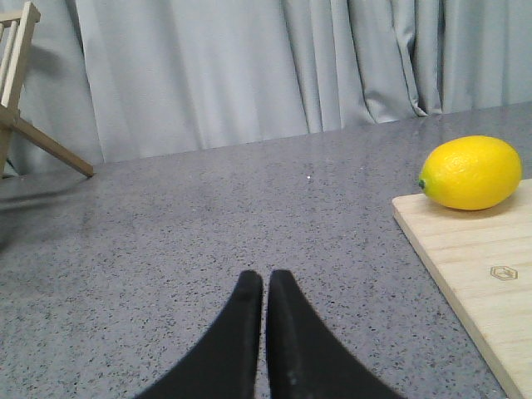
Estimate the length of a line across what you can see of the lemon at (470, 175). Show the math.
Physical size ≈ 6.5 cm
Opposite edges: (470, 135), (470, 209)
Apparent size = 209 - 135 = 74 px
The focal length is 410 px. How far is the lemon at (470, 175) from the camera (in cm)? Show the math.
Distance from the camera = focal length * physical size / apparent size = 410 * 6.5 / 74 = 36.0 cm
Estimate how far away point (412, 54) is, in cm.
67.7
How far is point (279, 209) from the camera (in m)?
0.48
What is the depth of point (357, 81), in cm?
70.6
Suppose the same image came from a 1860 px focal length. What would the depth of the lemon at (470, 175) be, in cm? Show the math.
Distance from the camera = focal length * physical size / apparent size = 1860 * 6.5 / 74 = 163.4 cm
